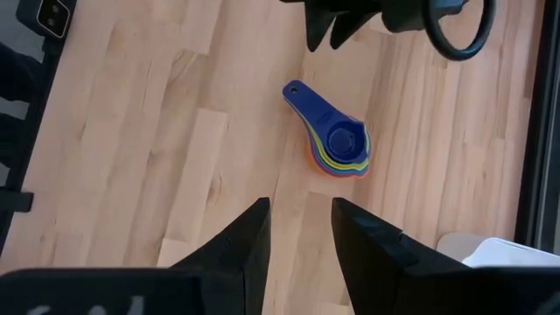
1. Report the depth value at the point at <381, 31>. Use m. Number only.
0.447
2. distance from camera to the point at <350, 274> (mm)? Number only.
90
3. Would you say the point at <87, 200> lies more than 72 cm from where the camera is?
no
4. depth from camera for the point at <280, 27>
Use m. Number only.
0.429
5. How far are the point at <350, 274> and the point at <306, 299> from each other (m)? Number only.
0.353
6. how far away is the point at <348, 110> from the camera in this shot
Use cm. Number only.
43.1
